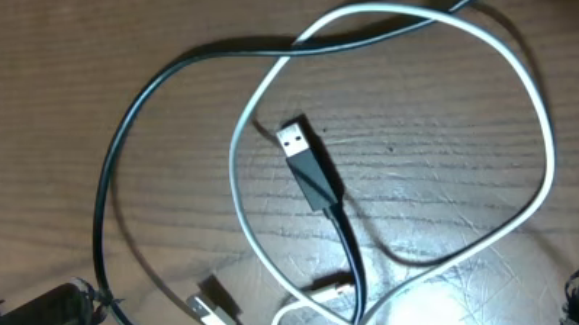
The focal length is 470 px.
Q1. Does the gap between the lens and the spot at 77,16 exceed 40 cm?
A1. No

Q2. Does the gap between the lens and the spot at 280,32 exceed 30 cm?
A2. No

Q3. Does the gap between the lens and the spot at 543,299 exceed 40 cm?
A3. No

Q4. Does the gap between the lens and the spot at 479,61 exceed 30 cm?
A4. No

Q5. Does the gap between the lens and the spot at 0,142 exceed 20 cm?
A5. Yes

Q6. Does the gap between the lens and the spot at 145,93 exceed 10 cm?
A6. Yes

